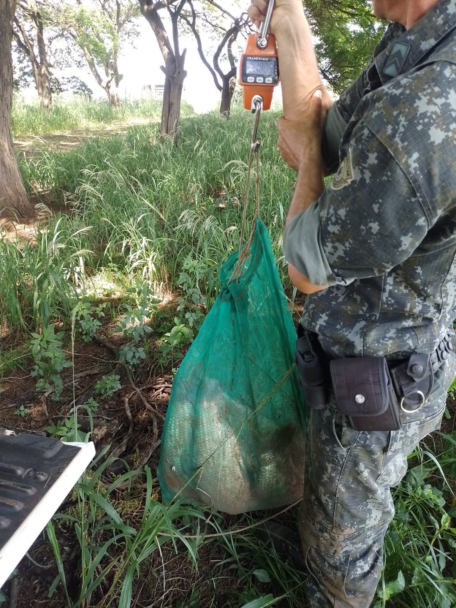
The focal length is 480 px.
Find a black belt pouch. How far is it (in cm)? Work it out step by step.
Pixel: (365, 393)
Endpoints: (343, 358), (389, 430)
Size in the image = sqrt((389 - 343)**2 + (430 - 358)**2) = 85 px
Real size ~ 15.4 cm
Distance from the camera = focal length * real size / size in the image = 480 * 15.4 / 85 = 87.0 cm
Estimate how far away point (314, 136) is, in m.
0.909
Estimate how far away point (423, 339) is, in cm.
87.7
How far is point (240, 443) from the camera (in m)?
1.197
